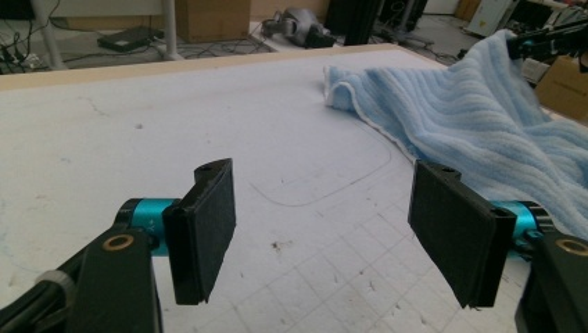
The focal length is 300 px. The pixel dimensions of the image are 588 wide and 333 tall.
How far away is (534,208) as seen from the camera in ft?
0.26

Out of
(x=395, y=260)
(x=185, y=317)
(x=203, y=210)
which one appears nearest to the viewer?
(x=203, y=210)

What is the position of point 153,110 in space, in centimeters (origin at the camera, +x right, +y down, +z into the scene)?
(-12.6, -5.0, 26.9)

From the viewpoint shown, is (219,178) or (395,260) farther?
(395,260)

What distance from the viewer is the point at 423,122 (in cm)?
29.9

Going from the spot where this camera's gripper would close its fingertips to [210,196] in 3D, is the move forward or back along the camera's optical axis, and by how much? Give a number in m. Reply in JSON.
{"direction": "back", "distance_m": 0.036}

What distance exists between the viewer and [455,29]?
4.11 metres

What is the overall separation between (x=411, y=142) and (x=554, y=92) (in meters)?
2.83

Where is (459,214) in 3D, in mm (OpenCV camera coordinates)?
(44, 13, 79)

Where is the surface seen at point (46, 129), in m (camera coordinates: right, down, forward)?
(-0.186, -0.028, 0.224)

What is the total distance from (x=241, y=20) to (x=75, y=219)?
2.48 m

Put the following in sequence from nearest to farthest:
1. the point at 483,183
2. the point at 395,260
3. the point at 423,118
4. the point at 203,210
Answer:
the point at 203,210
the point at 395,260
the point at 483,183
the point at 423,118

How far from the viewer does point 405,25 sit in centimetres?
327.2

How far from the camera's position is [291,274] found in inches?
6.55

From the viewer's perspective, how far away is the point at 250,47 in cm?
228.4

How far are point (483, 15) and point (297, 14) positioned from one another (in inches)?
107.88

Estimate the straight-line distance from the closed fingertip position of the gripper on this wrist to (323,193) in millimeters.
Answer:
111

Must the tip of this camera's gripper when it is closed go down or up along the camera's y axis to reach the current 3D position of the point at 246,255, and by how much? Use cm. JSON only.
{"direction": "down", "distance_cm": 4.3}

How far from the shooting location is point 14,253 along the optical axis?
14.8 centimetres

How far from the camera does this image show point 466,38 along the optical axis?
3.79m

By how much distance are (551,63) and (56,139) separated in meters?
3.47

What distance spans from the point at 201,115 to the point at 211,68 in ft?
0.36

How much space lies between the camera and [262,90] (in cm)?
33.8

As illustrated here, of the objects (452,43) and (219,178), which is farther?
(452,43)

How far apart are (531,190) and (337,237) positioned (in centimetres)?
16.2

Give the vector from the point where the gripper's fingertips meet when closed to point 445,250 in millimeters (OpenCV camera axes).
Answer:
(33, 16, -29)

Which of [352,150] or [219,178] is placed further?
[352,150]
